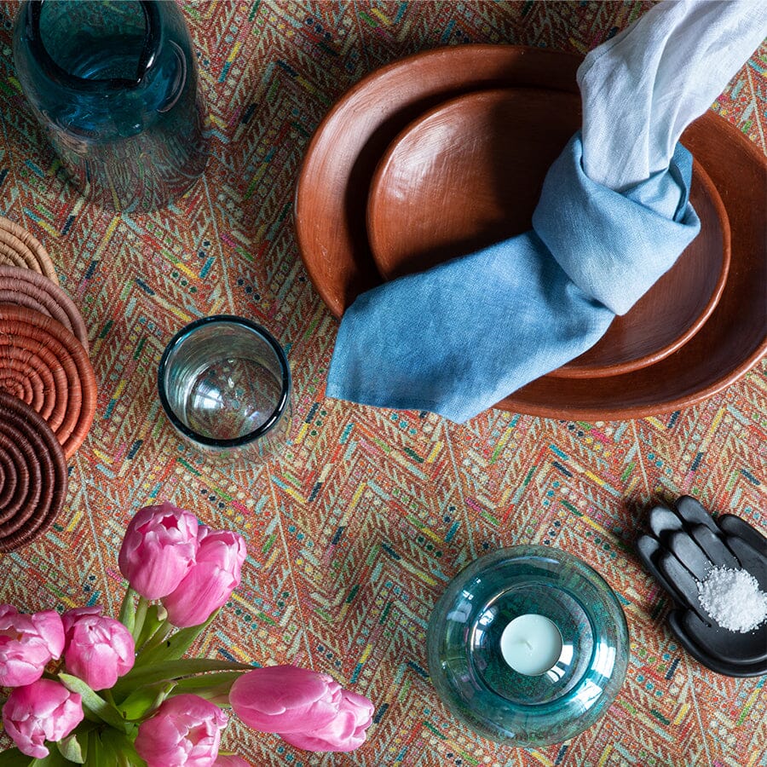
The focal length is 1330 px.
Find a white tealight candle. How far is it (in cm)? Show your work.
Position in the image: (531, 644)
Edge pixels: (518, 616), (544, 672)
Apparent size = √((544 − 518)² + (672 − 616)²) = 62 px
Actual size ≈ 3.8 cm
Depth = focal length × actual size ÷ apparent size = 1330 × 3.8 ÷ 62 = 81.5 cm
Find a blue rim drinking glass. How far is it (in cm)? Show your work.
Position in the image: (227, 388)
Edge pixels: (191, 323), (266, 456)
Apparent size = √((266 − 191)² + (456 − 323)²) = 153 px
Actual size ≈ 9.7 cm
Depth = focal length × actual size ÷ apparent size = 1330 × 9.7 ÷ 153 = 84.3 cm
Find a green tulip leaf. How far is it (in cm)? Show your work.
Position in the image: (171, 673)
Edge pixels: (112, 689), (251, 666)
Apparent size = √((251 − 112)² + (689 − 666)²) = 141 px
Actual size ≈ 6.9 cm
Depth = focal length × actual size ÷ apparent size = 1330 × 6.9 ÷ 141 = 65.1 cm
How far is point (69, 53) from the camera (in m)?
0.787
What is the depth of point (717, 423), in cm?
86.2
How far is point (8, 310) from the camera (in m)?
0.780
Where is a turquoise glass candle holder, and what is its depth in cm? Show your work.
Position in the image: (533, 644)
Edge pixels: (427, 648), (626, 644)
Apparent size = √((626 − 427)² + (648 − 644)²) = 199 px
Actual size ≈ 12.1 cm
Depth = focal length × actual size ÷ apparent size = 1330 × 12.1 ÷ 199 = 80.9 cm
